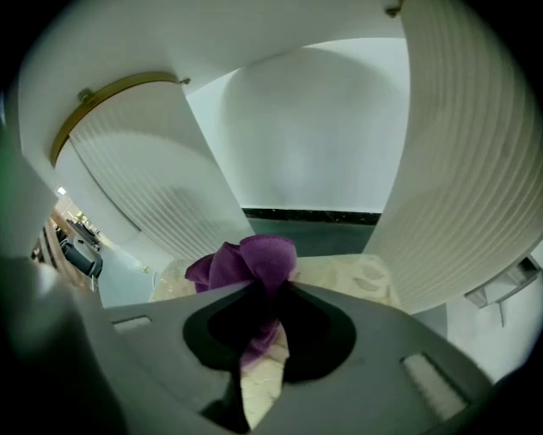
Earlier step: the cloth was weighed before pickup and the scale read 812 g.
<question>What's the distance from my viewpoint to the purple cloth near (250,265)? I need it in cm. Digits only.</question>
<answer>10.5</answer>
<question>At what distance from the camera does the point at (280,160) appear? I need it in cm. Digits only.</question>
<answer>50.9</answer>
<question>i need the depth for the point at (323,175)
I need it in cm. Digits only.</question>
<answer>50.2</answer>
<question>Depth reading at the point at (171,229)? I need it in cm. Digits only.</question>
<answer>23.6</answer>
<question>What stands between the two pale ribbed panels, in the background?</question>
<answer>A plain white wall with a dark strip along its bottom is between the panels.</answer>
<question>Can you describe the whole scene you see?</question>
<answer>Your gripper is at the bottom of a wide, rounded view, with purple and cream cloth at its centre. Pale pleated or ribbed panels hang to the left and right, with a plain white wall between them. Part of a room with a dark chair shows at the far left.</answer>
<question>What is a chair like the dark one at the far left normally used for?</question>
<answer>It is normally used for sitting on.</answer>
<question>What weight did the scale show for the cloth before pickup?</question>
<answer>812 g</answer>
